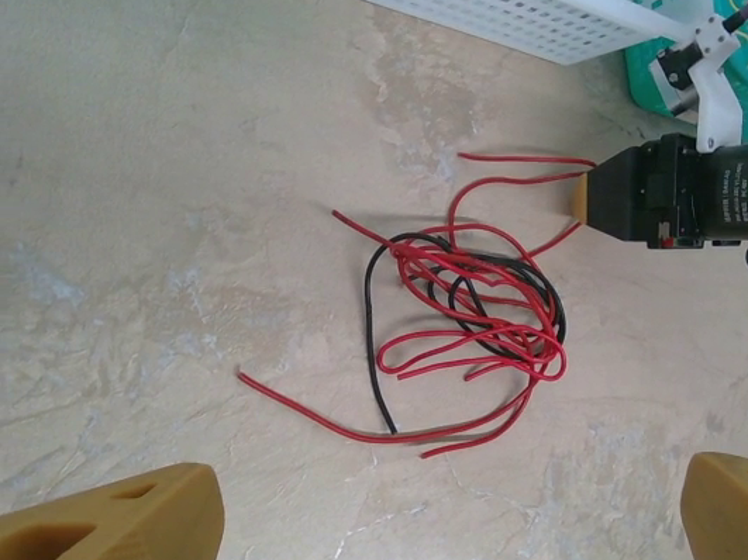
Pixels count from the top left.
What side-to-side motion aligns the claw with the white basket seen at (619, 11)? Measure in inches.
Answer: 3.9 in to the right
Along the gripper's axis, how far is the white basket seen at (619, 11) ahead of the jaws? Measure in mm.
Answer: Roughly 285 mm
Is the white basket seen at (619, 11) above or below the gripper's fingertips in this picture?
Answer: Above
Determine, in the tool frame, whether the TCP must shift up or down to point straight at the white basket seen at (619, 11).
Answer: Up
